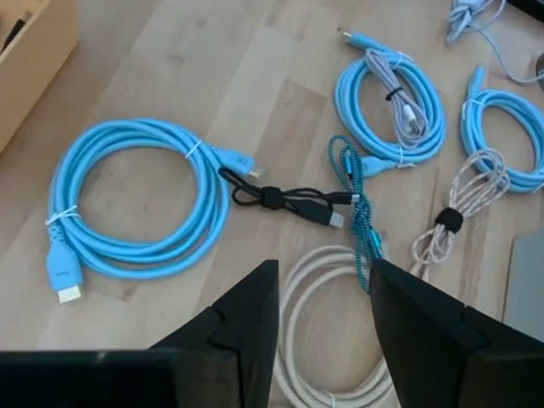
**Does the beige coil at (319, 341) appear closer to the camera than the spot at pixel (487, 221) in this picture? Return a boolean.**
true

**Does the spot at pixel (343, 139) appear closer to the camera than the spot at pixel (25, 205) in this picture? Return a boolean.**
false

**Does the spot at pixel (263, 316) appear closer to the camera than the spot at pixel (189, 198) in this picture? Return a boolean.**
true

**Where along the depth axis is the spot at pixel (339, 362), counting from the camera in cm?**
30.7 cm

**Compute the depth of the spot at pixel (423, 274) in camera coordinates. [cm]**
34.9 cm

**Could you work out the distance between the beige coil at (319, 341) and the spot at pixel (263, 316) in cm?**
25.4 cm

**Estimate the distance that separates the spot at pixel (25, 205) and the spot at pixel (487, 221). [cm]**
43.5 cm

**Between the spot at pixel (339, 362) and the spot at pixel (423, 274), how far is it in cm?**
11.9 cm

